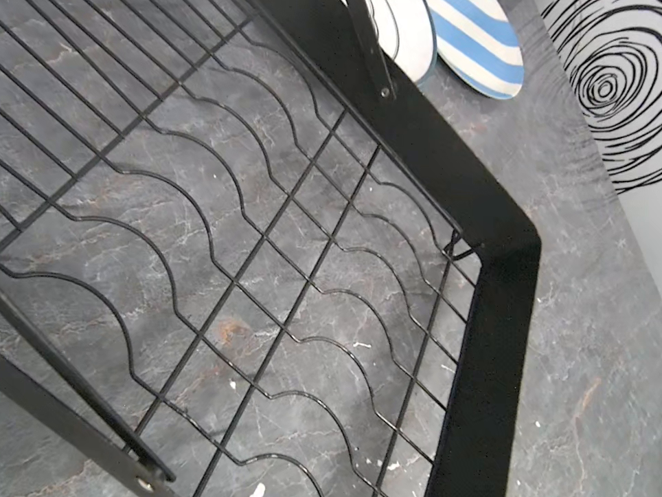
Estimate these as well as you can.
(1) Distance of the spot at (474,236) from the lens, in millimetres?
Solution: 384 mm
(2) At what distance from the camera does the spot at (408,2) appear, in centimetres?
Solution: 48.7 cm
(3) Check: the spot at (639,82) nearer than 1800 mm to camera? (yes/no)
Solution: yes
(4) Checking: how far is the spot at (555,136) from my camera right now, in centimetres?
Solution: 63.7 cm
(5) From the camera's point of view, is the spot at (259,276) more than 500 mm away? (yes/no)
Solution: no
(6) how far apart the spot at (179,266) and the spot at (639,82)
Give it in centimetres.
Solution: 74.2 cm
